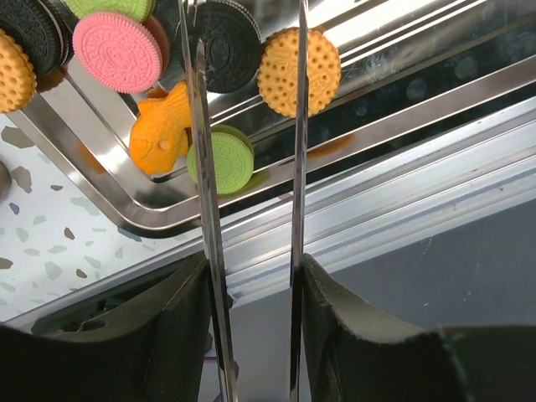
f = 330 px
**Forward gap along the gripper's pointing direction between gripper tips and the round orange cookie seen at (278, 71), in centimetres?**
9.5 centimetres

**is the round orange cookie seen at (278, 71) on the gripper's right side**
yes

